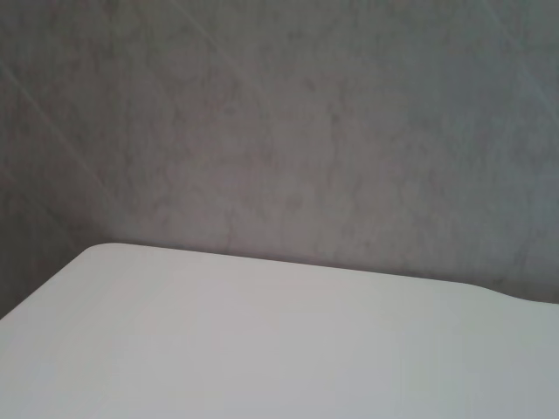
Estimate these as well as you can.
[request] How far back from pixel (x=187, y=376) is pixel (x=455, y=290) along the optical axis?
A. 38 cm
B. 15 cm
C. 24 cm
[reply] B
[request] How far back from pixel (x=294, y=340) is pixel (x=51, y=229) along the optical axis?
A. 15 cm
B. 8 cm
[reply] A
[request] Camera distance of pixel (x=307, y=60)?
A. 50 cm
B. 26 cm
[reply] A
